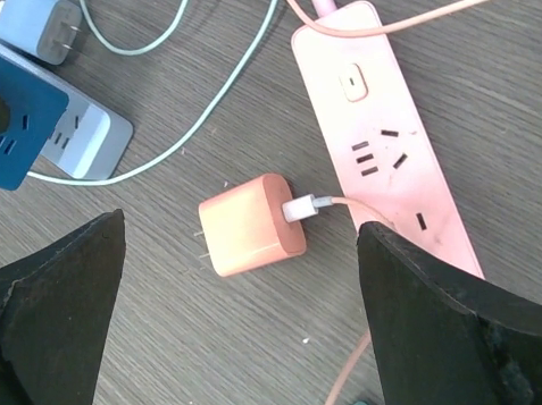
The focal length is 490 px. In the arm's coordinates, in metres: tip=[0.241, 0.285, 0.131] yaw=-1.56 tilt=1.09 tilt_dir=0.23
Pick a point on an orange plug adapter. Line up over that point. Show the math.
Orange plug adapter: pixel (251, 237)
Going straight down, the gripper lands at: (330, 239)
Offset right in the image: about -0.031 m
Offset up in the image: about 0.000 m
Image right, in the arm's axes = (cos(yaw), sin(yaw)) = (cos(-1.56), sin(-1.56)) = (0.011, -1.000)
Image up, in the arm's axes = (-sin(yaw), cos(yaw)) = (1.000, 0.011)
Move = offset right * image right + offset up * image up = -0.031 * (0.011, -1.000) + 0.000 * (1.000, 0.011) = (0.000, 0.031) m
Target = tip + move = (0.241, 0.285) + (0.000, 0.031) = (0.241, 0.316) m
Distance to move = sqrt(0.000^2 + 0.031^2) = 0.031 m
Lined up to begin with (within 0.02 m)? 0.031 >= 0.02, so no
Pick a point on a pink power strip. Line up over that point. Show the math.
Pink power strip: pixel (375, 135)
Going straight down, the gripper lands at: (330, 239)
Offset right in the image: about 0.030 m
Offset up in the image: about 0.047 m
Image right, in the arm's axes = (cos(yaw), sin(yaw)) = (cos(-1.56), sin(-1.56)) = (0.011, -1.000)
Image up, in the arm's axes = (-sin(yaw), cos(yaw)) = (1.000, 0.011)
Move = offset right * image right + offset up * image up = 0.030 * (0.011, -1.000) + 0.047 * (1.000, 0.011) = (0.047, -0.029) m
Target = tip + move = (0.241, 0.285) + (0.047, -0.029) = (0.288, 0.256) m
Distance to move = sqrt(0.047^2 + (-0.029)^2) = 0.055 m
Lined up to begin with (within 0.02 m)? 0.055 >= 0.02, so no
